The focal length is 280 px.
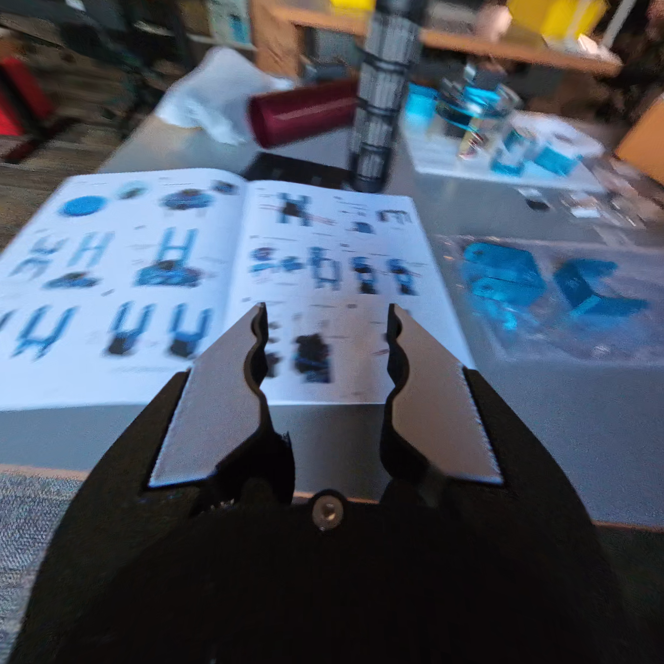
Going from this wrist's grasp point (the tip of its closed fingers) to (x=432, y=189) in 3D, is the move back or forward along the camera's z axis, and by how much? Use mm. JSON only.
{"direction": "forward", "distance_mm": 243}

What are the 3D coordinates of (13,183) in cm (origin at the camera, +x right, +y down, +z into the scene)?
(-167.0, -77.9, 146.0)

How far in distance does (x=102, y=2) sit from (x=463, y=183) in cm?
146.5

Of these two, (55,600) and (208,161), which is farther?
(208,161)

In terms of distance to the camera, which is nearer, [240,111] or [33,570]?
[240,111]

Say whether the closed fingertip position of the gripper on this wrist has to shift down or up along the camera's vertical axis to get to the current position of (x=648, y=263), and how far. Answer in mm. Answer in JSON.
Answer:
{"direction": "up", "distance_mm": 72}

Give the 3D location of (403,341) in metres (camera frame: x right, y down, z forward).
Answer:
(0.027, 0.003, 0.105)

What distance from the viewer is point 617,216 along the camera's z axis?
0.403m

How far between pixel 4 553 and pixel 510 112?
55.35 inches

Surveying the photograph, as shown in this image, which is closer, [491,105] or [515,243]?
[515,243]

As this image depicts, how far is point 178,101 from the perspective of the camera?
0.362 metres

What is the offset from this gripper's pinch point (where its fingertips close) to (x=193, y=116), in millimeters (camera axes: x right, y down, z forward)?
(-185, -275, 221)

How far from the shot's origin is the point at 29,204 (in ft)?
4.543

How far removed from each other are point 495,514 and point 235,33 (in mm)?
4532

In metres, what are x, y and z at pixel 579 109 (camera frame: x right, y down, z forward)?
(2.468, -2.220, 2.779)

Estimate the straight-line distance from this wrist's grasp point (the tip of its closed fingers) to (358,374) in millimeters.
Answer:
90

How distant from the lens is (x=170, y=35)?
1.553 m

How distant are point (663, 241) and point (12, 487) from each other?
1488 millimetres

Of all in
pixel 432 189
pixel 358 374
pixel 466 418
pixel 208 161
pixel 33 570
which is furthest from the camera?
pixel 33 570

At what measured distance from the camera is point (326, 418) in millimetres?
203

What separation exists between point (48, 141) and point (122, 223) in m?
2.322

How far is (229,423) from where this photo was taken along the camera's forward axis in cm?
7.3

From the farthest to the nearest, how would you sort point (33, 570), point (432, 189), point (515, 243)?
point (33, 570)
point (432, 189)
point (515, 243)

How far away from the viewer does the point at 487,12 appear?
1.263 m

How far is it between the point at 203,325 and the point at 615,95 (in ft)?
14.989

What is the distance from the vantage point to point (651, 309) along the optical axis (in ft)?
0.996

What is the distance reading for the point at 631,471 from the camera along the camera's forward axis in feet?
0.674
